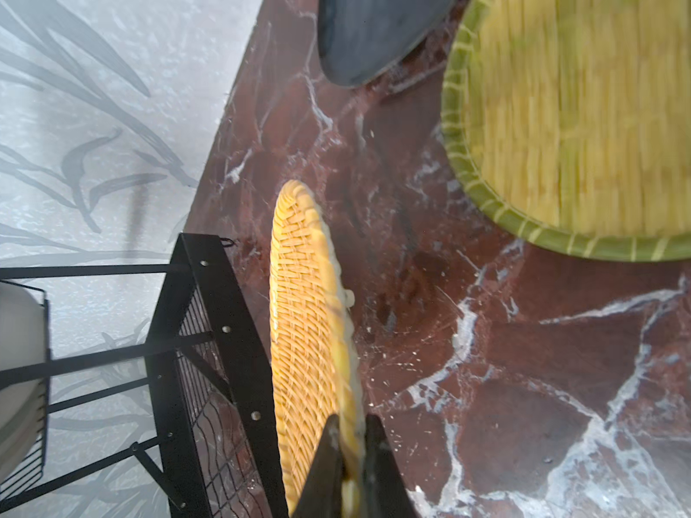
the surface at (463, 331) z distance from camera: 8 inches.
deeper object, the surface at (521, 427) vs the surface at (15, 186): The surface at (15, 186).
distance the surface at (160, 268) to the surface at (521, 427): 15 inches.
